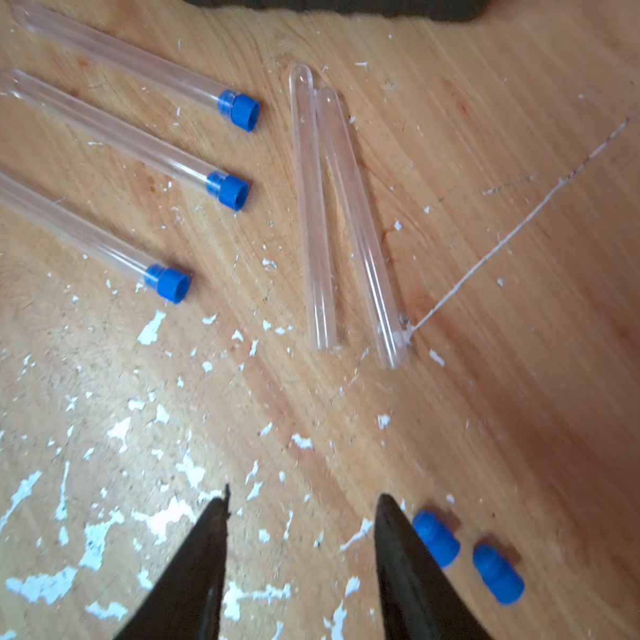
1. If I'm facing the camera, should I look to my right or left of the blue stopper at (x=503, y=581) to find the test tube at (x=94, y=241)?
right
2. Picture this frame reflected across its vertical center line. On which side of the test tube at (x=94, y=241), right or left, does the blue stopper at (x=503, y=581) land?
left
